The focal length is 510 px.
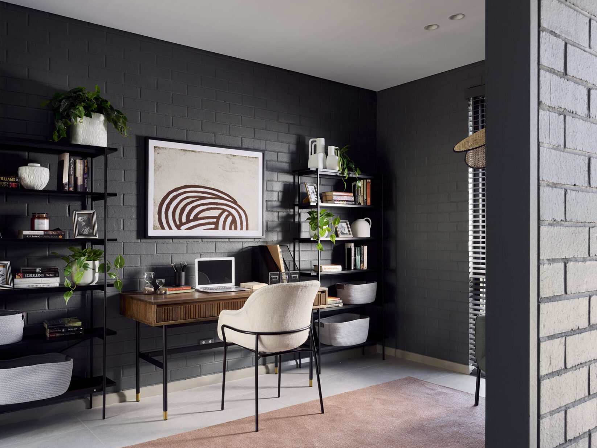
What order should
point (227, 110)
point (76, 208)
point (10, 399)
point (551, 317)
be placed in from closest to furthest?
point (551, 317)
point (10, 399)
point (76, 208)
point (227, 110)

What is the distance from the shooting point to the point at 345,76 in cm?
485

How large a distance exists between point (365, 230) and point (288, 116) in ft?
4.35

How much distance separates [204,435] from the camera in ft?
10.1

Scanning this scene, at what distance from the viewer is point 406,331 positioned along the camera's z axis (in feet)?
16.5

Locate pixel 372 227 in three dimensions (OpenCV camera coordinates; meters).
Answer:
(0.76, 0.04, 5.22)

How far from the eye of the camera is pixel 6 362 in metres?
3.14

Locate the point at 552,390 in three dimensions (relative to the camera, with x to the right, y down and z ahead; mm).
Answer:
(527, 345, 1056)

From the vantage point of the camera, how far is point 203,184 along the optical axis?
4113 millimetres

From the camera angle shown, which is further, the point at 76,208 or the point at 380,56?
the point at 380,56

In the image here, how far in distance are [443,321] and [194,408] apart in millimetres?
2407

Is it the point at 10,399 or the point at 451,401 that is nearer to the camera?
the point at 10,399

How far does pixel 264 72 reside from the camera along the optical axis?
4.53 meters

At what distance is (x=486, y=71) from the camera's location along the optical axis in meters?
1.10

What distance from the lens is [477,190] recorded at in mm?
4504

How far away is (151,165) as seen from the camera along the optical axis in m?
3.83

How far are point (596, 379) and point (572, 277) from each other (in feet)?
0.90

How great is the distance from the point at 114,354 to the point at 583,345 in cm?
325

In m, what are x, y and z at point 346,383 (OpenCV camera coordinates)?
(0.39, 1.31, 4.15)

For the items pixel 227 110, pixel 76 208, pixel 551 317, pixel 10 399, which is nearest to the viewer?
pixel 551 317

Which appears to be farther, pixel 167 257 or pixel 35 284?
pixel 167 257

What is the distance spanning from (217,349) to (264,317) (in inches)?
47.0

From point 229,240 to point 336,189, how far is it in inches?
51.8
